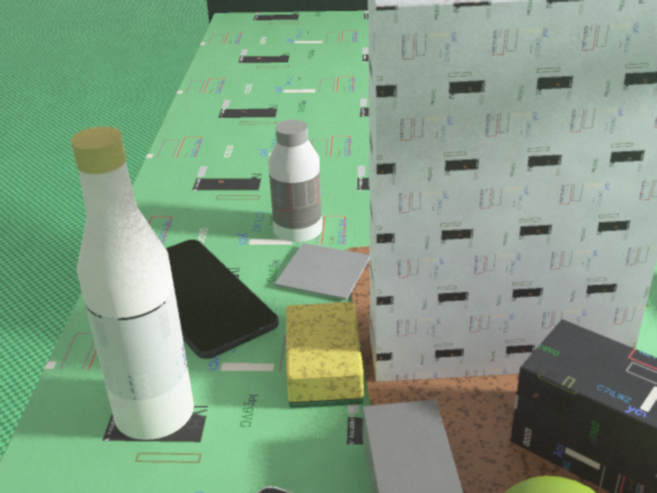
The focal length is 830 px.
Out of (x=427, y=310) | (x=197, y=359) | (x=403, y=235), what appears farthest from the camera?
(x=197, y=359)

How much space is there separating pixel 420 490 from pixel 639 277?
22.8 centimetres

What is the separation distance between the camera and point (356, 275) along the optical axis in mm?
759

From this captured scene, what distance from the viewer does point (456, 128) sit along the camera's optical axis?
1.731 ft

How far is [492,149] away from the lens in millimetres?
537

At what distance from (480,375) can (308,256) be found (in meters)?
0.215

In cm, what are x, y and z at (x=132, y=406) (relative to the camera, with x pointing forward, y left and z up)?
(59.2, 13.9, -11.3)

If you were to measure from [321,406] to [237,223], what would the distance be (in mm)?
276

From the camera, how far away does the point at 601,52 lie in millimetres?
503

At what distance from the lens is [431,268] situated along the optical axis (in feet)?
1.931

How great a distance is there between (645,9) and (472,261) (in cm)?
19.7

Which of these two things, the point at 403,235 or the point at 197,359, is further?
the point at 197,359

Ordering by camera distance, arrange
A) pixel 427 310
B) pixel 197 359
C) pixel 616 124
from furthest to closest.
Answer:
pixel 197 359, pixel 427 310, pixel 616 124

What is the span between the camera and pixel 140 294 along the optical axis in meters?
0.540

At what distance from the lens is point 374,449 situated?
0.545m

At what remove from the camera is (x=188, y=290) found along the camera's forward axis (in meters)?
0.744

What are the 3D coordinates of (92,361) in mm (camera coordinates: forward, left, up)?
(683, 193, -94)

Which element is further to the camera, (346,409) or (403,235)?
(346,409)

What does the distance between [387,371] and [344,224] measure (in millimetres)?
233

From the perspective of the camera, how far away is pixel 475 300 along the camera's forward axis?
0.607 metres

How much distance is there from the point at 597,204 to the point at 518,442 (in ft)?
0.573

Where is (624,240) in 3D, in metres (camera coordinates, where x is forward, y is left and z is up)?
(0.583, -0.207, 0.004)
